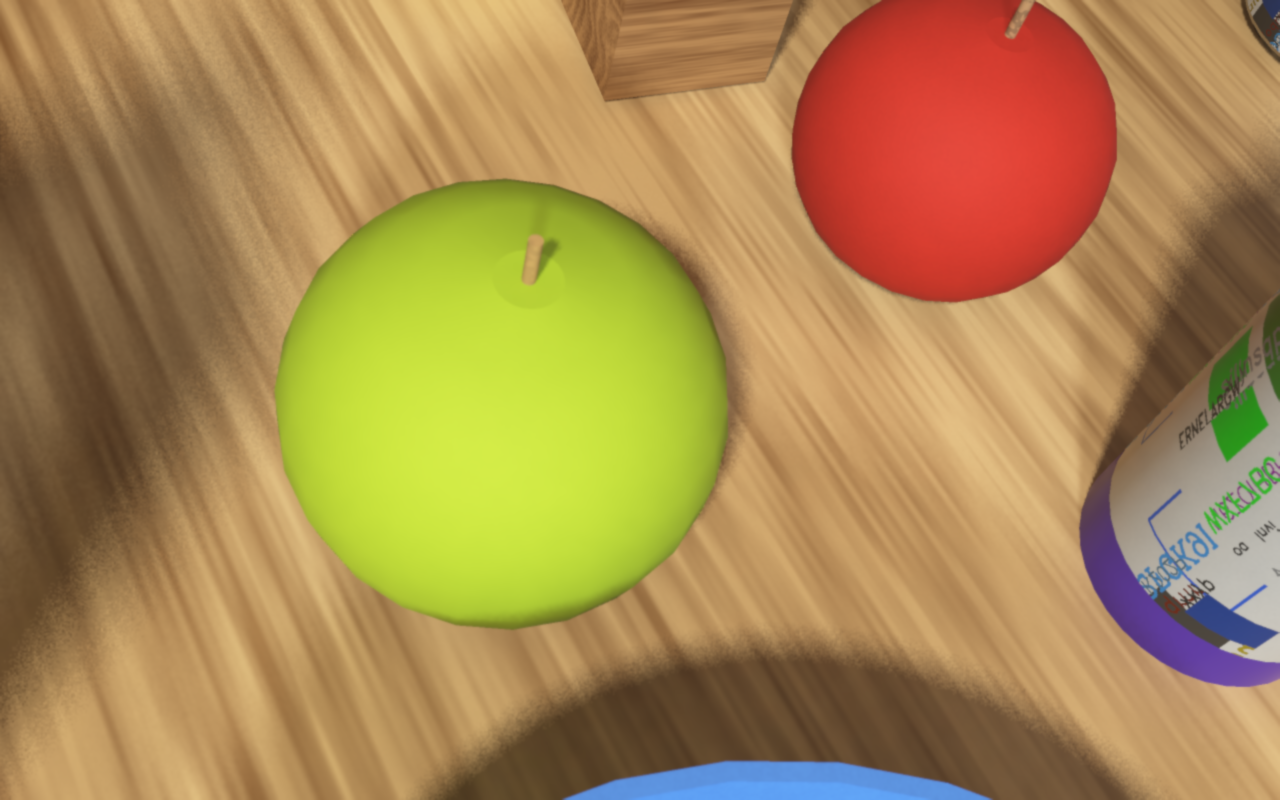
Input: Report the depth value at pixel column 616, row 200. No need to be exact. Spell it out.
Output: Thirty-four centimetres
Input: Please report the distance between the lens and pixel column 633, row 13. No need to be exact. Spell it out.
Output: Thirty-three centimetres
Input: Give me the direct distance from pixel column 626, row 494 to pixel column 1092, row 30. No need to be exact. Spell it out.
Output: Twenty-six centimetres
